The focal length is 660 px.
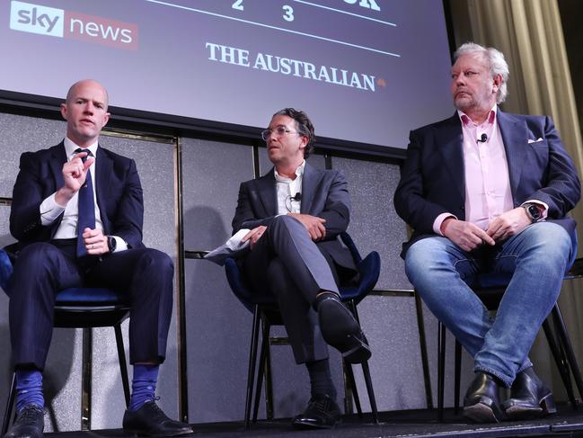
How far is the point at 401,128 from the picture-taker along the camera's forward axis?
3602mm

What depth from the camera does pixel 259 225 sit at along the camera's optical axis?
2.42m

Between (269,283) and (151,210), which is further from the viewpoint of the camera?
(151,210)

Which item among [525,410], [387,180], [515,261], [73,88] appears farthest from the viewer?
[387,180]

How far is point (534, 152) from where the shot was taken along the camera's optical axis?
2324 mm

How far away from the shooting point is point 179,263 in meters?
2.98

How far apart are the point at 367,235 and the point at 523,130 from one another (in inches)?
49.5

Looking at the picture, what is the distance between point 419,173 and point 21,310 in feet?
4.78

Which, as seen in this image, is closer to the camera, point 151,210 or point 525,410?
point 525,410

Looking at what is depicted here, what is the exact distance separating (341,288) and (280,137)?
72 centimetres

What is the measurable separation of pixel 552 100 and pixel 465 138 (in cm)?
136

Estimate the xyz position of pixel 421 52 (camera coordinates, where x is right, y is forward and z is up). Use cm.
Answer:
(75, 379, 96)

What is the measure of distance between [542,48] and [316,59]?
1275 millimetres

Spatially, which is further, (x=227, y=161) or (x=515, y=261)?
(x=227, y=161)

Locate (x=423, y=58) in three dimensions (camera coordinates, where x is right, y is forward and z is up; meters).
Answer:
(0.76, 3.79, 0.92)

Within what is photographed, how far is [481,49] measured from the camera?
2.48m

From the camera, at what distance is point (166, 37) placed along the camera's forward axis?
306cm

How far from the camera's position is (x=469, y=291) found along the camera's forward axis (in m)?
1.93

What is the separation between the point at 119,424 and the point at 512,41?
2.89 m

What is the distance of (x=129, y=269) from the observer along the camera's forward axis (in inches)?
80.6

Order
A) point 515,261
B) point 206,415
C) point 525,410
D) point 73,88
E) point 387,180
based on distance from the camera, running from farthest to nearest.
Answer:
point 387,180, point 206,415, point 73,88, point 515,261, point 525,410

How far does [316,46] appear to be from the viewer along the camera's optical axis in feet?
11.3

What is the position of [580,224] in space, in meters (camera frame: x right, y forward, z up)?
(1.46, 3.31, -0.03)
